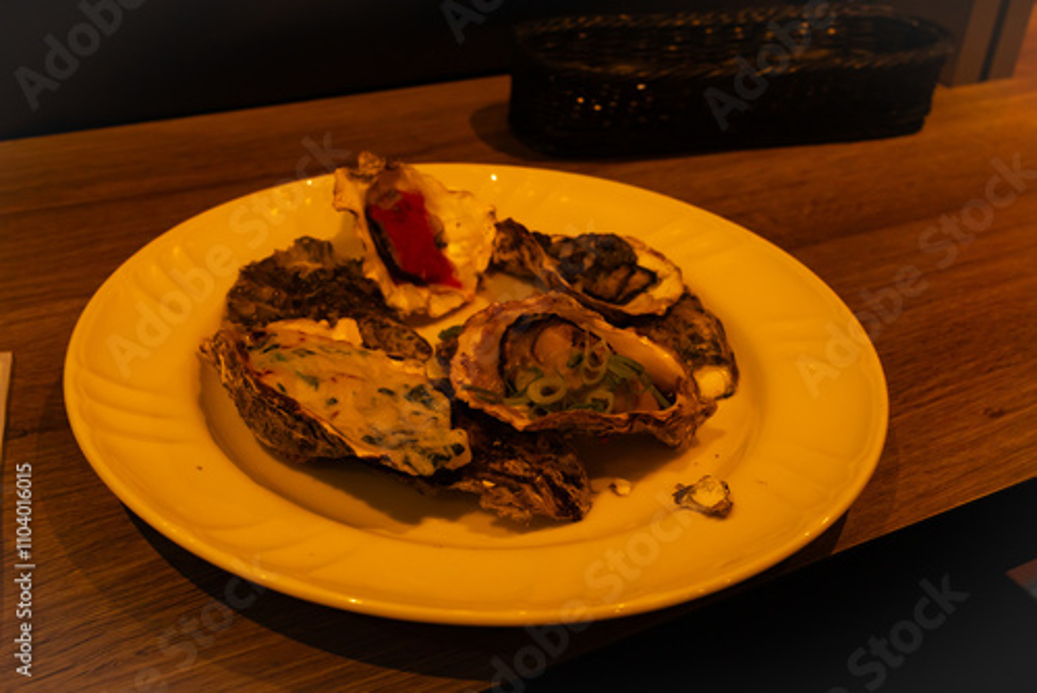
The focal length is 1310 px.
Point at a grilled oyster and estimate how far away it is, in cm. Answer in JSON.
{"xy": [337, 399], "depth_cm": 41.9}
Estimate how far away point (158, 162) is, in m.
0.633
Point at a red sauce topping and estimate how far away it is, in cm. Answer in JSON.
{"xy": [411, 237], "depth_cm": 51.4}
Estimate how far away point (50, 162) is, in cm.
62.5
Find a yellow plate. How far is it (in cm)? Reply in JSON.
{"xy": [451, 538], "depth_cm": 39.6}
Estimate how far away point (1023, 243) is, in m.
0.592
